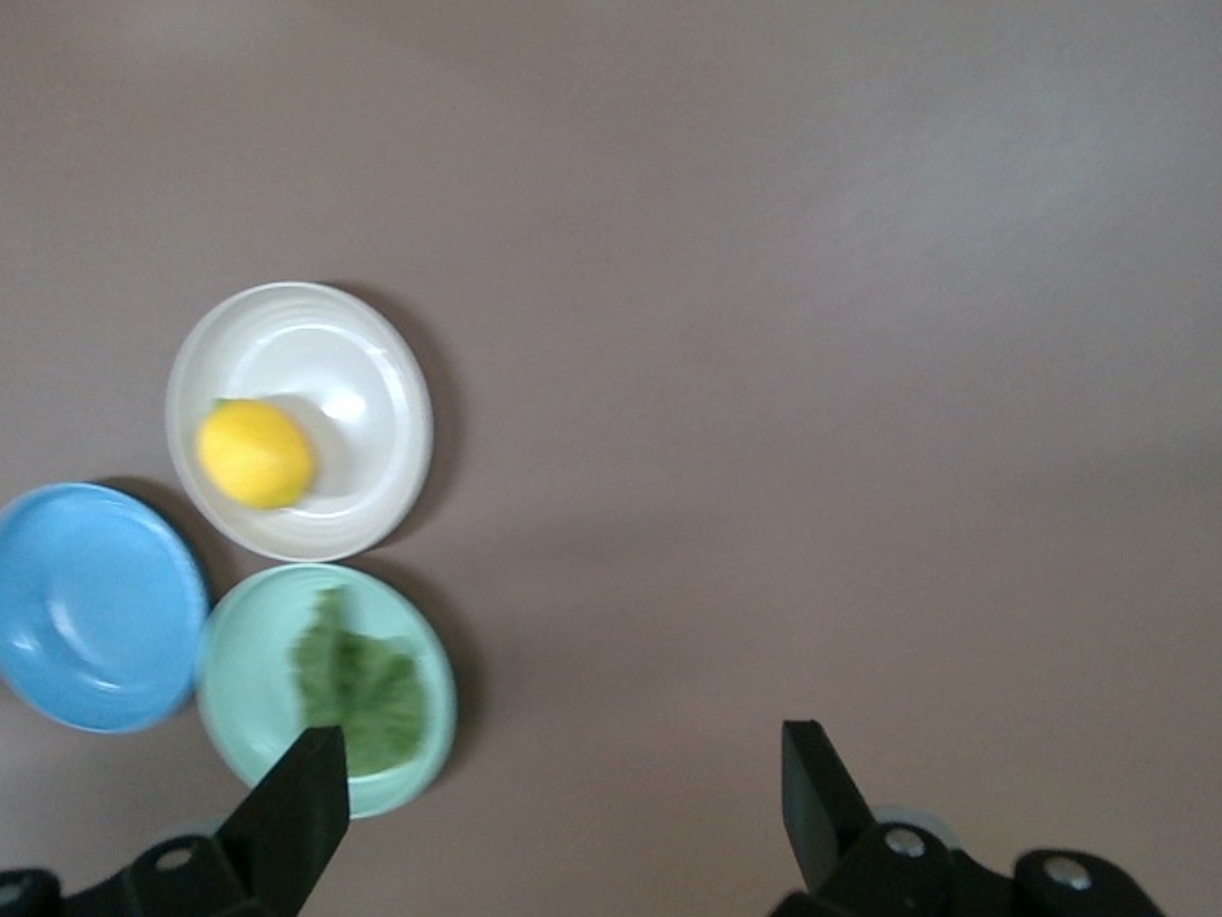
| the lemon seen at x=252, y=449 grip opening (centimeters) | 7.9 |
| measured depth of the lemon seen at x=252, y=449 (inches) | 19.0 |
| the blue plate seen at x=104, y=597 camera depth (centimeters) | 57.5 |
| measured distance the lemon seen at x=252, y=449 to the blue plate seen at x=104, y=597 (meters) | 0.219 |
